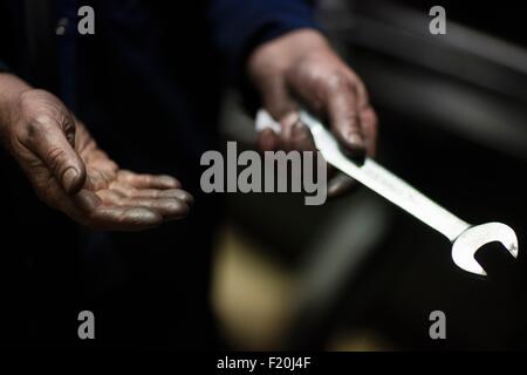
**Question:** How much does the open-end wrench at column 406, row 198 measure along its longest side?
A. 41.8 inches
B. 25.5 inches
C. 9.4 inches
D. 15.5 inches
**Answer:** C

**Question:** Work out how far the open-end wrench at column 406, row 198 is from the camera's viewpoint.
A. 14.3 inches
B. 31.1 inches
**Answer:** B

